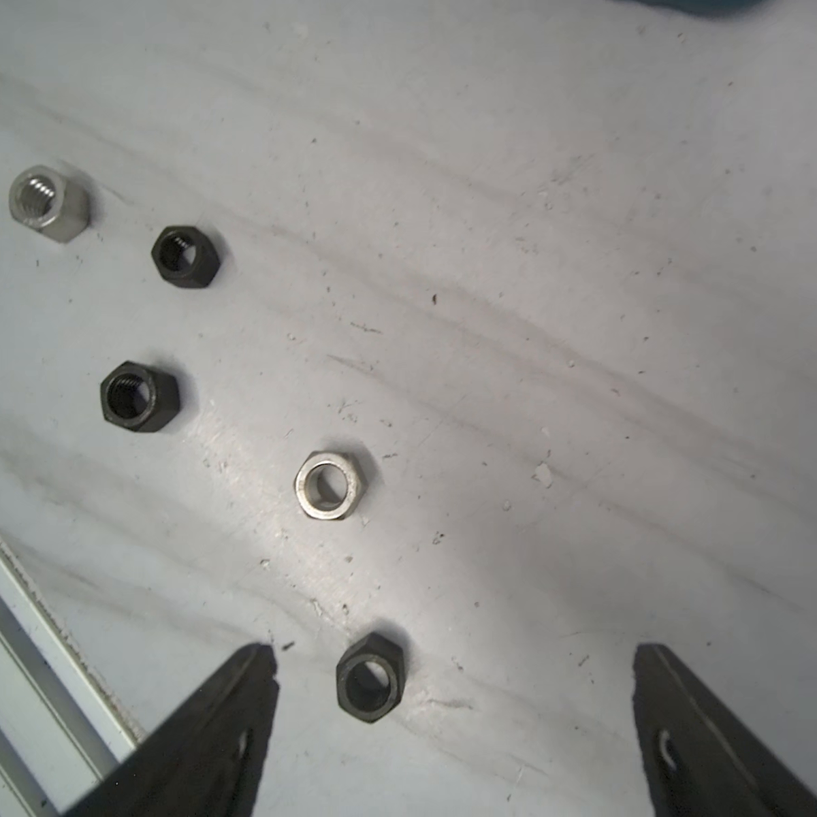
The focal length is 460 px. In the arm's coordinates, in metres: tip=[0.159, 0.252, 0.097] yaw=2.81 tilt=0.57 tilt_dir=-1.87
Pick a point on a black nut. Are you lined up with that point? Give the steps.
Black nut: pixel (371, 675)
Where the gripper would land: (460, 575)
Error right in the image ≈ -0.033 m
Error up in the image ≈ -0.034 m
Image right, in the arm's axes = (cos(yaw), sin(yaw)) = (cos(2.81), sin(2.81)) = (-0.946, 0.326)
Image up, in the arm's axes = (-sin(yaw), cos(yaw)) = (-0.326, -0.946)
Move = error right × image right + error up × image up = -0.033 × (-0.946, 0.326) + (-0.034) × (-0.326, -0.946) = (0.042, 0.021) m
Target = tip + move = (0.159, 0.252) + (0.042, 0.021) = (0.201, 0.273) m
Length of the move = √(0.042² + 0.021²) = 0.047 m
Lined up (within 0.02 m)? 0.047 ≥ 0.02, so no
